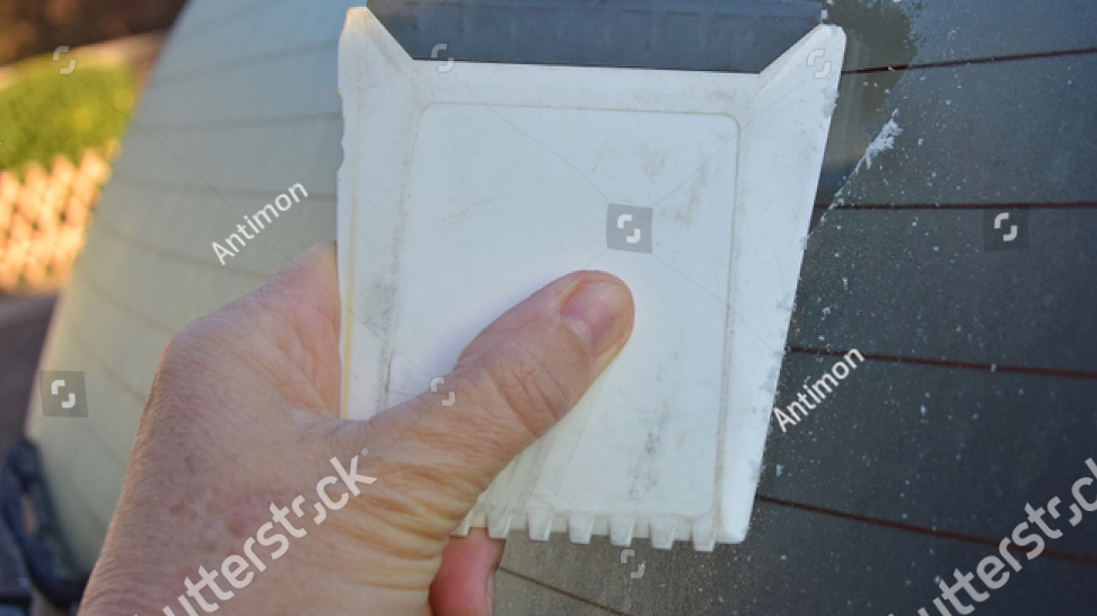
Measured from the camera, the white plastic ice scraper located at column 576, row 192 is 244 mm away.
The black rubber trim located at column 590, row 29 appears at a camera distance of 254 mm.
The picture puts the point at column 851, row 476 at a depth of 240 mm.
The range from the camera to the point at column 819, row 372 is 249 mm.
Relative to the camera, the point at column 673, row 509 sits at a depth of 243 mm.
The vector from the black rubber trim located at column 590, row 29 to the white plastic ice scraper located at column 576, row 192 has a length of 37 mm.
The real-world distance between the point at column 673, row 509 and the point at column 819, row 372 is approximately 42 mm.
